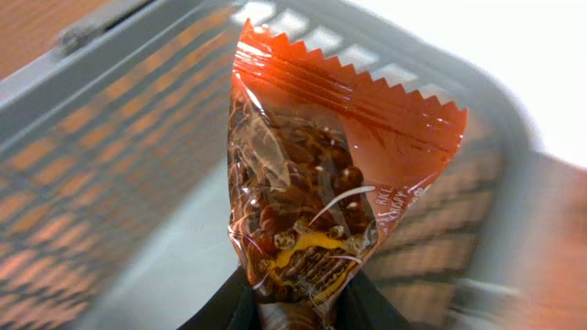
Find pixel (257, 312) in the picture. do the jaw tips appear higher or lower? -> Higher
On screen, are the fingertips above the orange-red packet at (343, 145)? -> No
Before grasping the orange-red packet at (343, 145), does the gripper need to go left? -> No
